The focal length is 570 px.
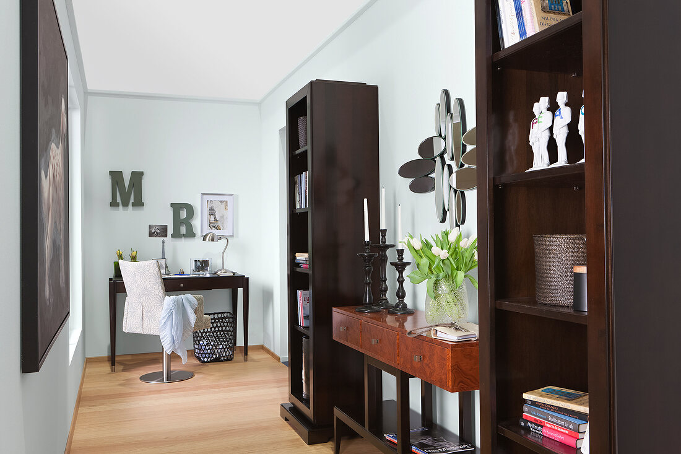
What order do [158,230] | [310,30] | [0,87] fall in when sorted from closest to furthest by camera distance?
[0,87], [310,30], [158,230]

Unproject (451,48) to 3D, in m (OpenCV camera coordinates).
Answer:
(0.52, -0.85, 2.71)

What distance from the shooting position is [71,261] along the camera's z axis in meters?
4.38

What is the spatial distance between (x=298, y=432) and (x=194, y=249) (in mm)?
2887

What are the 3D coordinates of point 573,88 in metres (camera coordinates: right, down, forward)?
(0.70, -0.42, 1.72)

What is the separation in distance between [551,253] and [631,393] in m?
0.41

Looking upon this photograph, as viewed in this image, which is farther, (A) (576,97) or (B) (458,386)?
(B) (458,386)

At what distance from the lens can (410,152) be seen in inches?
123

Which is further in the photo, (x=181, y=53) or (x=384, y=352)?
(x=181, y=53)

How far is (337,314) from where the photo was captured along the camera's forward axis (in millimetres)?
3090

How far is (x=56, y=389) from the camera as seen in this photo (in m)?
2.46

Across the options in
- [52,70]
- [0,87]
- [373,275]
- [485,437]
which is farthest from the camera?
[373,275]

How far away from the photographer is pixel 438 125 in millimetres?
2789

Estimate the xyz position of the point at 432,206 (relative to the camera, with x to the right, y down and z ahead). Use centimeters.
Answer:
(47, -10, 292)

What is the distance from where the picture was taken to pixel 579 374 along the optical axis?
1.71 meters

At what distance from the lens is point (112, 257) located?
5.59m

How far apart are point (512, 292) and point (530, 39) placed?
710 millimetres

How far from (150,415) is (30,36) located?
9.49 ft

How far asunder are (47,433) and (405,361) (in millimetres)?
1405

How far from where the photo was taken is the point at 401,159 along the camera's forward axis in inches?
126

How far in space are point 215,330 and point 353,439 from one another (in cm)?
247

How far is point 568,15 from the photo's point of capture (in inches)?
63.2

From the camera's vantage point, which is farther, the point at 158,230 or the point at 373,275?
the point at 158,230
